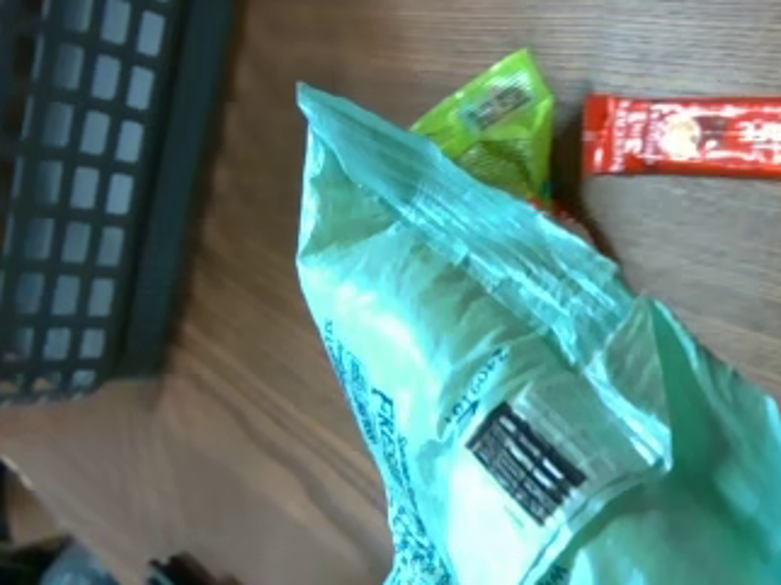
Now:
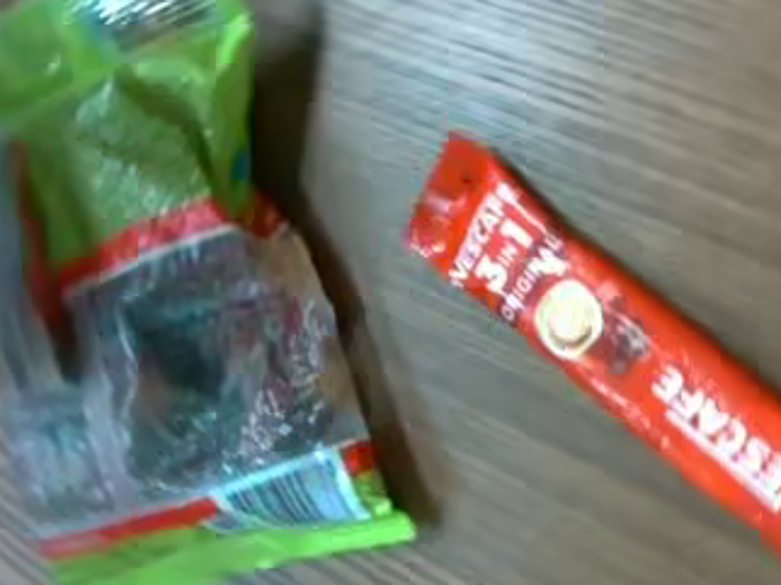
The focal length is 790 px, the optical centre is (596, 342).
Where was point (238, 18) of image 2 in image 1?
[546, 99]
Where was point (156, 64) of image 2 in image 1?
[501, 131]
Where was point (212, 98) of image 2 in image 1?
[531, 145]
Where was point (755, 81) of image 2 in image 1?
out of view
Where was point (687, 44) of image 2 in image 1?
out of view
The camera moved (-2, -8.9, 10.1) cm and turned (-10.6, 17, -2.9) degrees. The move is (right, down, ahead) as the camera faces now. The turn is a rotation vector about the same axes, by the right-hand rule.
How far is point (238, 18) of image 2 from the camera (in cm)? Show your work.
Match in image 1: (546, 99)
Lens distortion: small
Corrected for the turn = (546, 99) rotated by (10.6, -17, 2.9) degrees = (302, -106)
Disparity in y = -106 - 18 = -124 px
Pixels from centre = -106 - 342 = -448 px
Depth = (focal length * move down - pixels from centre * move ahead) / disparity = (790 * (-8.9) - (-448) * 10.1) / (-124) = (-7031 - (-4524.8)) / (-124) = -2506.2 / (-124) = 20.2 cm
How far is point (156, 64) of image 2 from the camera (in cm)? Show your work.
Match in image 1: (501, 131)
Lens distortion: small
Corrected for the turn = (501, 131) rotated by (10.6, -17, 2.9) degrees = (246, -76)
Disparity in y = -76 - 64 = -140 px
Pixels from centre = -76 - 342 = -418 px
Depth = (focal length * move down - pixels from centre * move ahead) / disparity = (790 * (-8.9) - (-418) * 10.1) / (-140) = (-7031 - (-4221.8)) / (-140) = -2809.2 / (-140) = 20.1 cm
